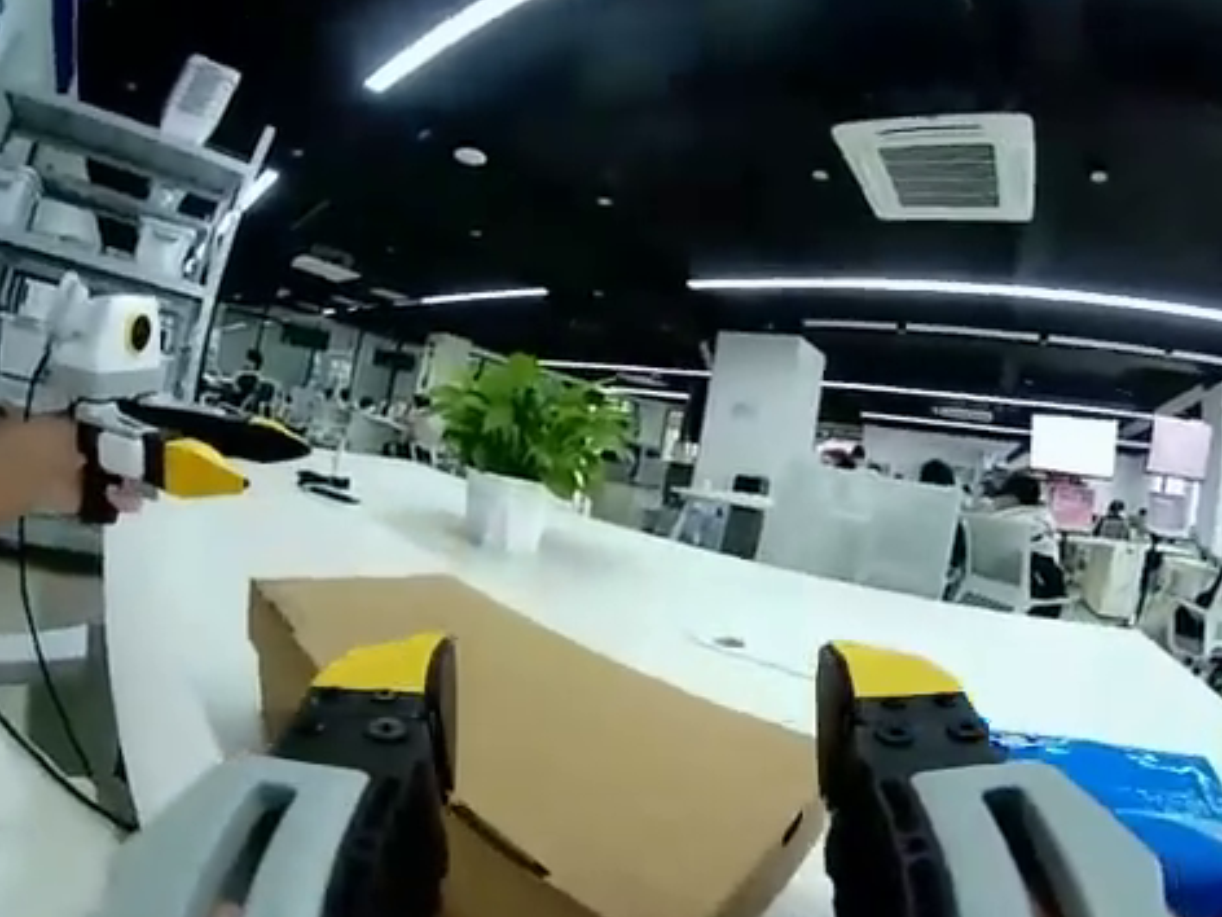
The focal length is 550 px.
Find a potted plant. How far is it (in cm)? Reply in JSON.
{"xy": [532, 431], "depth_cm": 86.2}
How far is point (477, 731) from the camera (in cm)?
17.3
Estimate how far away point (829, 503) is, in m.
1.202
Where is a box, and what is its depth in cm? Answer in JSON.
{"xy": [630, 819], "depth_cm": 13.2}
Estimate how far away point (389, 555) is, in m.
0.682
